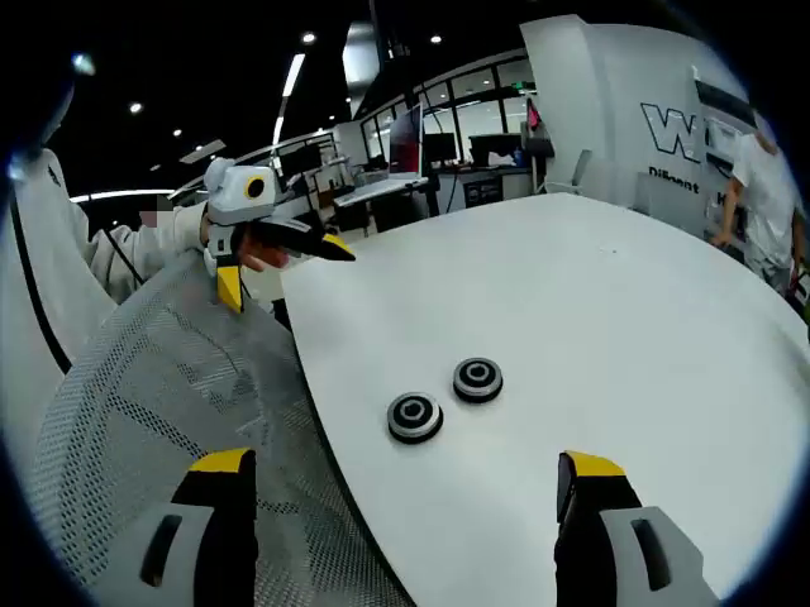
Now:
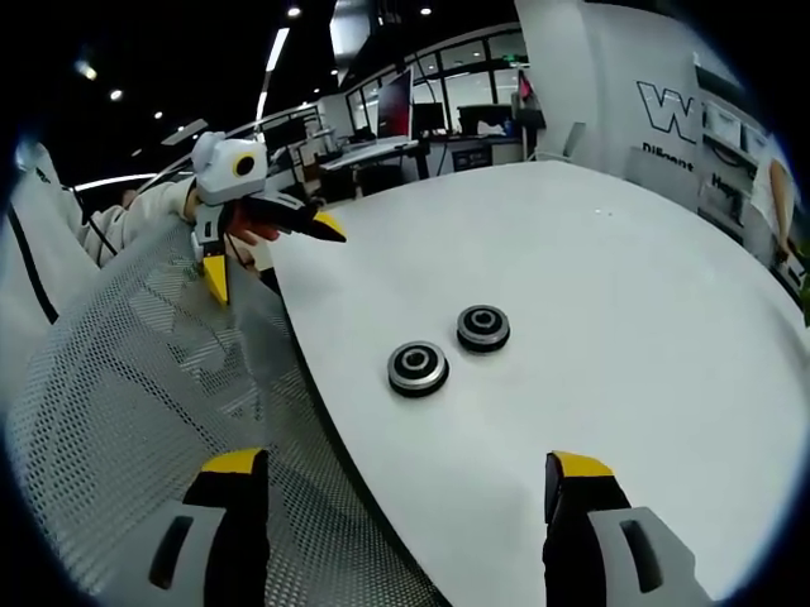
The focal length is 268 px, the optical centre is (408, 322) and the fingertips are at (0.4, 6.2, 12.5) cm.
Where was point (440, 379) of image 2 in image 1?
[435, 426]
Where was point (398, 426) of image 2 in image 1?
[397, 469]
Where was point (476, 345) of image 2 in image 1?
[470, 397]
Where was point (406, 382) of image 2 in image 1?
[404, 431]
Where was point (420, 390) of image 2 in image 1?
[417, 437]
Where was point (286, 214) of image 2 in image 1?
[295, 237]
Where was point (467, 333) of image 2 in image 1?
[462, 385]
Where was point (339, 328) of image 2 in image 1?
[345, 370]
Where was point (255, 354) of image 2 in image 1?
[264, 382]
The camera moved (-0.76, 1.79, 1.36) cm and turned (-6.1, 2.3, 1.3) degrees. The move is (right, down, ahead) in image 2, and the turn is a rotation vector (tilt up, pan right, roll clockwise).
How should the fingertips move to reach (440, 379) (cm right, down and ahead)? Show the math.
In image 1: (435, 426)
Lens distortion: too large to triangulate
Depth ≈ 18.6 cm
Right of the camera = (x - centre x) × depth / focal length = (440 - 408) × 18.6 / 268 = 2.2 cm
Down from the camera = (y - centre y) × depth / focal length = (379 - 322) × 18.6 / 268 = 4.0 cm
From the fingertips = (right, down, depth) - fingertips = (2.2, 4.0, 18.6) - (0.4, 6.2, 12.5) = (1.8, -2.2, 6.1) cm
Between the fingers? no
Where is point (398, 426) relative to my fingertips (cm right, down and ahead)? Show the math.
In image 1: (397, 469)
Lens distortion: too large to triangulate
Depth ≈ 17.4 cm
Right of the camera ≈ -0.7 cm
Down from the camera ≈ 7.2 cm
From the fingertips = (right, down, depth) - fingertips = (-0.7, 7.2, 17.4) - (0.4, 6.2, 12.5) = (-1.1, 1.0, 4.9) cm
Between the fingers? no
